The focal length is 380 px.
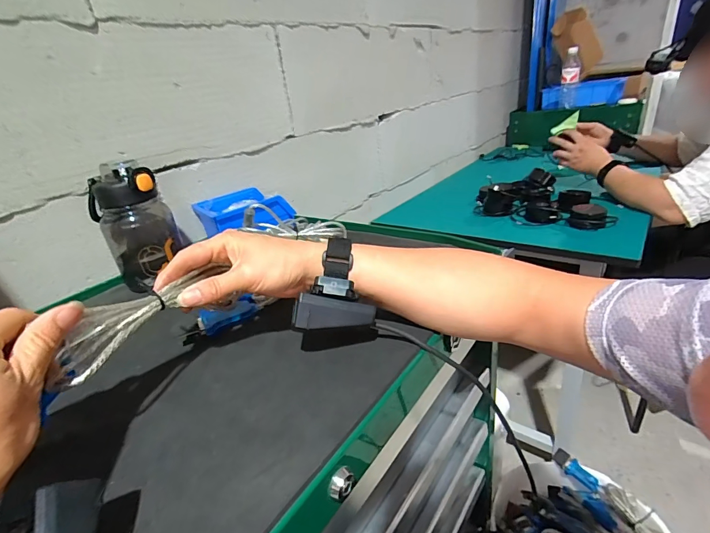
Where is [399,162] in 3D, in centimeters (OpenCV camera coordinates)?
(13.2, -30.8, 111.8)

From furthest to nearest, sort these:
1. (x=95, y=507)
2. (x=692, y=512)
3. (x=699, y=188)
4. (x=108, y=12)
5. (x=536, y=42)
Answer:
1. (x=536, y=42)
2. (x=692, y=512)
3. (x=699, y=188)
4. (x=108, y=12)
5. (x=95, y=507)

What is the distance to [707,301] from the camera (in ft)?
0.762

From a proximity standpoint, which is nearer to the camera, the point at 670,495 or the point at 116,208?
the point at 116,208

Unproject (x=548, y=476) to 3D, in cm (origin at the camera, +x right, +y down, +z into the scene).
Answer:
(42.4, 45.9, 82.6)

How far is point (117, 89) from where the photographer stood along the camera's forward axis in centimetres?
53.6

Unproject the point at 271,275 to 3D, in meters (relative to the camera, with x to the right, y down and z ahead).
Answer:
(-0.073, 0.008, 0.328)

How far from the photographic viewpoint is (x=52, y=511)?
18.9 centimetres

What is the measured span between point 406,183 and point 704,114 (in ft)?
2.579

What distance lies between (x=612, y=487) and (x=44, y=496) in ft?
2.997

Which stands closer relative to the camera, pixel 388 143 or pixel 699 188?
pixel 699 188

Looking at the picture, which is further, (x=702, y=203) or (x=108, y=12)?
(x=702, y=203)

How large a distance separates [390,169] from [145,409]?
2.974 feet

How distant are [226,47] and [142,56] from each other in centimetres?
15.2

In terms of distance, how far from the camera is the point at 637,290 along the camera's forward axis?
275 millimetres

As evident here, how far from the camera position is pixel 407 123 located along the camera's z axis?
111.2cm

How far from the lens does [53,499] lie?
0.194 m

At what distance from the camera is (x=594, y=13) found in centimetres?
181.6

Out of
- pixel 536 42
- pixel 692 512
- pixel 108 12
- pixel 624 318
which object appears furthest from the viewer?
pixel 536 42

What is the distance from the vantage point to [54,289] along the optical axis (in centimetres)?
51.2

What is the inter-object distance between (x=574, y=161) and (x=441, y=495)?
3.035ft

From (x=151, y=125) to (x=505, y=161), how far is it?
1252mm

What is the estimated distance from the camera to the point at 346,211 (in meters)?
0.966
